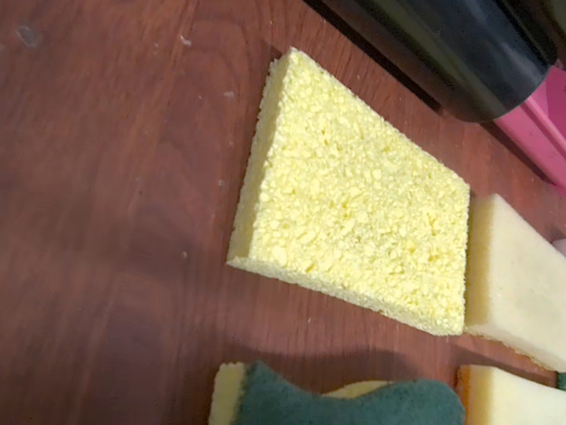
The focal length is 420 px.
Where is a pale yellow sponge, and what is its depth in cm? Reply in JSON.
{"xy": [352, 207], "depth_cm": 16.0}
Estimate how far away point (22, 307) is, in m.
0.098
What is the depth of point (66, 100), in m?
0.113
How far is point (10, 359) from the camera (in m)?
0.095
